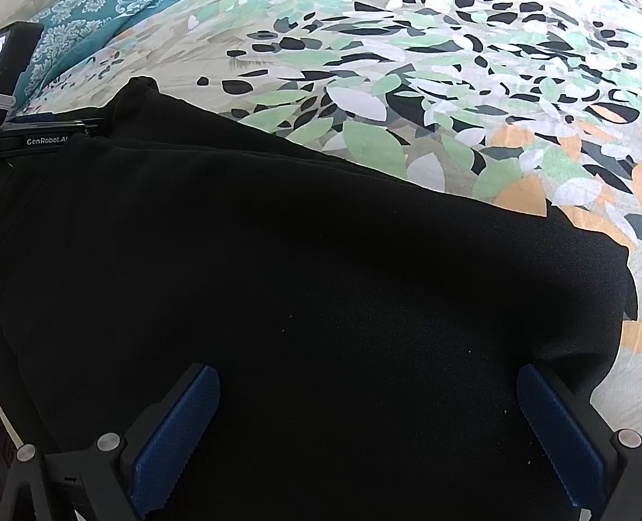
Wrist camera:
Of the spot at pixel x=604, y=85 and the spot at pixel x=401, y=459, the one nearer the lens is the spot at pixel x=401, y=459.
Relative to the camera, the spot at pixel x=268, y=10 sits at a depth of 0.357 meters.
Seen from the camera, of the spot at pixel x=629, y=395 and the spot at pixel x=523, y=80 the further one is the spot at pixel x=523, y=80.
Along the camera's viewing axis, the spot at pixel x=636, y=308 is 0.102 meters out.
Along the camera's viewing axis, the spot at pixel x=379, y=457 is 0.093 meters out.
Straight-line distance, the spot at pixel x=604, y=85 to the spot at pixel x=401, y=459: 0.301 meters.
